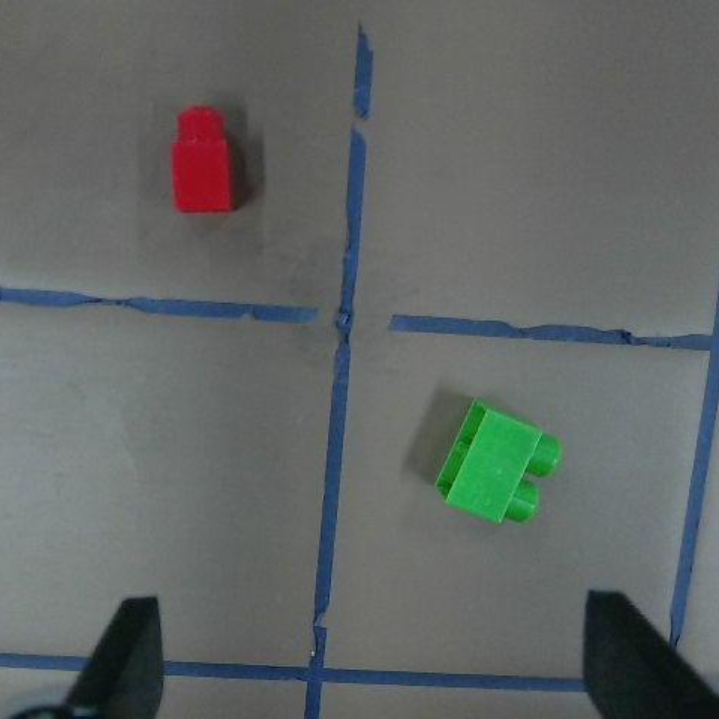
Question: Holding the gripper still, which way must the red block at (199, 150) be shifted, right or left as the camera sees it, to end up at the gripper?
Answer: Right

Question: In a photo editor, should I drag the green block at (499, 448) left or right to bring it horizontally closer to the red block at (199, 150)?
Answer: Left

Question: In a Cartesian frame with y pointing up over the image, would subtracting the y of the green block at (499, 448) from the y of the red block at (199, 150) give a positive or negative number?
Answer: Positive

